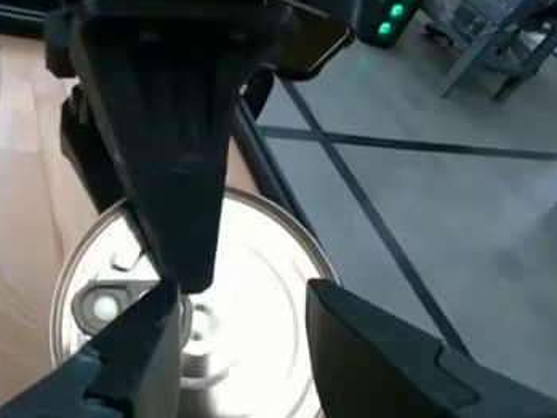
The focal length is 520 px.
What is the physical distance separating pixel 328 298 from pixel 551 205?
10.029 ft

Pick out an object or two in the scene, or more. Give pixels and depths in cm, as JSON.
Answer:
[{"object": "shiny lid", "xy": [199, 316], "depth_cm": 15.1}]

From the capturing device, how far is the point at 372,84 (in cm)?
292.0

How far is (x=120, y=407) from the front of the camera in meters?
0.057

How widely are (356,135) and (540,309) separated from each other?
1.000 m

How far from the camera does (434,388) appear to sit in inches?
2.65

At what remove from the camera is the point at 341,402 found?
9.0 centimetres

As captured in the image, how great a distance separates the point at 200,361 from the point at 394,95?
2938 millimetres

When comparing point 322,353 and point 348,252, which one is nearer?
point 322,353

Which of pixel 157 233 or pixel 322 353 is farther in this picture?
pixel 157 233

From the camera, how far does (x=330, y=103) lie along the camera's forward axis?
257.5 centimetres

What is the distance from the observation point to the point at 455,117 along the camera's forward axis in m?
3.084

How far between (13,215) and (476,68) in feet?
10.760

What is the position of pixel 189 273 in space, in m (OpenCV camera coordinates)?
(-0.026, 0.018, 0.149)

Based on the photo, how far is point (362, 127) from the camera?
2.542 metres

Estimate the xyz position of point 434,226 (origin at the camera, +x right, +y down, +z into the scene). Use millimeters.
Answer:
(606, 71, 2217)

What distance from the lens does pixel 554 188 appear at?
9.890 ft

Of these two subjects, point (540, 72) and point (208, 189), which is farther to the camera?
point (540, 72)
